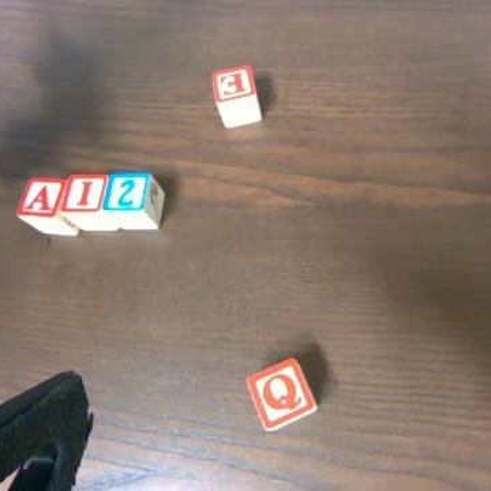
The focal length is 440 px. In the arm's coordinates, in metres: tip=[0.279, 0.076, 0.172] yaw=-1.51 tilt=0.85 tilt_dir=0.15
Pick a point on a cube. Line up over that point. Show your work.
Cube: pixel (235, 89)
Going straight down, the gripper lands at: (327, 429)
Gap right in the image: about -0.061 m
Gap up in the image: about 0.229 m
Image right, in the arm's axes = (cos(yaw), sin(yaw)) = (cos(-1.51), sin(-1.51)) = (0.061, -0.998)
Image up, in the arm's axes = (-sin(yaw), cos(yaw)) = (0.998, 0.061)
Move = gap right * image right + gap up * image up = -0.061 * (0.061, -0.998) + 0.229 * (0.998, 0.061) = (0.225, 0.075) m
New position = tip + move = (0.279, 0.076) + (0.225, 0.075) = (0.504, 0.151) m
Length of the move = sqrt(0.225^2 + 0.075^2) = 0.237 m
Lined up before moving (within 0.02 m)? 0.237 >= 0.02, so no
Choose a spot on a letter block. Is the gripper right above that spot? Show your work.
Letter block: pixel (83, 210)
Going straight down, the gripper lands at: (327, 429)
Gap right in the image: about -0.159 m
Gap up in the image: about 0.134 m
Image right, in the arm's axes = (cos(yaw), sin(yaw)) = (cos(-1.51), sin(-1.51)) = (0.061, -0.998)
Image up, in the arm's axes = (-sin(yaw), cos(yaw)) = (0.998, 0.061)
Move = gap right * image right + gap up * image up = -0.159 * (0.061, -0.998) + 0.134 * (0.998, 0.061) = (0.124, 0.167) m
New position = tip + move = (0.279, 0.076) + (0.124, 0.167) = (0.403, 0.243) m
Length of the move = sqrt(0.124^2 + 0.167^2) = 0.208 m
Lined up (within 0.02 m)? 0.208 >= 0.02, so no
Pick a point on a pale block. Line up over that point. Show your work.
Pale block: pixel (134, 195)
Going straight down, the gripper lands at: (327, 429)
Gap right in the image: about -0.125 m
Gap up in the image: about 0.144 m
Image right, in the arm's axes = (cos(yaw), sin(yaw)) = (cos(-1.51), sin(-1.51)) = (0.061, -0.998)
Image up, in the arm's axes = (-sin(yaw), cos(yaw)) = (0.998, 0.061)
Move = gap right * image right + gap up * image up = -0.125 * (0.061, -0.998) + 0.144 * (0.998, 0.061) = (0.136, 0.134) m
New position = tip + move = (0.279, 0.076) + (0.136, 0.134) = (0.415, 0.210) m
Length of the move = sqrt(0.136^2 + 0.134^2) = 0.191 m
Lined up before moving (within 0.02 m)? 0.191 >= 0.02, so no
